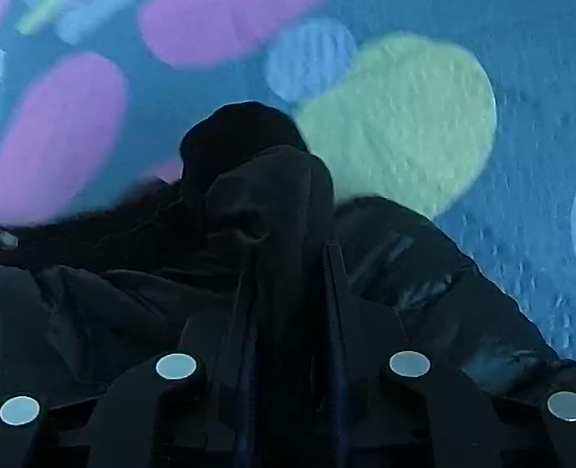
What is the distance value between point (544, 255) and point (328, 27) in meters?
0.169

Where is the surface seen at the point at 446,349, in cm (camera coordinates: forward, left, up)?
(14.4, -4.5, -3.5)

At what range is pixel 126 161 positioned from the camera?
28.2cm

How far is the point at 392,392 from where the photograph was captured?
77 millimetres

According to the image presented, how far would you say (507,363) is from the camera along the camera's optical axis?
13.7 cm

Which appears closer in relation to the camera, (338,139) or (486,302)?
(486,302)

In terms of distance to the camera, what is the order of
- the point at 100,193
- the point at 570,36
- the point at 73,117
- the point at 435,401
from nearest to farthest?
the point at 435,401 → the point at 570,36 → the point at 100,193 → the point at 73,117

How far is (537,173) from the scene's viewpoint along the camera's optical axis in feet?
0.602

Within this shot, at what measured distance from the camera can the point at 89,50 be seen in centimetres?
35.2

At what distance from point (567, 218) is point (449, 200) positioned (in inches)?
1.87

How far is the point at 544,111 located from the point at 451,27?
70 mm

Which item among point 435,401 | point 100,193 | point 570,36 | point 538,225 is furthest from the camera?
point 100,193

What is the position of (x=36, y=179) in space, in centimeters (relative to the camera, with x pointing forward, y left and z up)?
(31.2, 16.7, 3.1)

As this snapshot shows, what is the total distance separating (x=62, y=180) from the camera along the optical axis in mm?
300

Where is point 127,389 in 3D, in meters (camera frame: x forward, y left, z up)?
(0.075, 0.025, -0.025)

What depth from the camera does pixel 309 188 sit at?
128 millimetres

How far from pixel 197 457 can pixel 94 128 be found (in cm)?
28.1

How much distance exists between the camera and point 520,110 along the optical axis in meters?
0.197

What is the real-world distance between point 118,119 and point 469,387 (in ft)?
0.918

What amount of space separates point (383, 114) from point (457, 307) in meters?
0.108

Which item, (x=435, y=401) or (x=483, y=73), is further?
(x=483, y=73)

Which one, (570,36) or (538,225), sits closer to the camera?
(538,225)

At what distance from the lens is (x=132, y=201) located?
0.836 ft
